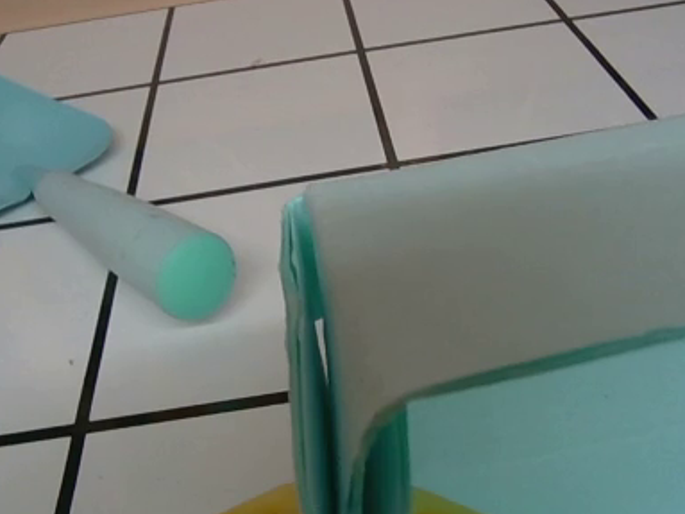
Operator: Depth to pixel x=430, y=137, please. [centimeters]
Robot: 27.4
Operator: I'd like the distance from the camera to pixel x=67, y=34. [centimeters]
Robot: 40.1
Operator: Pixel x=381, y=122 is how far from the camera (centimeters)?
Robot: 28.7
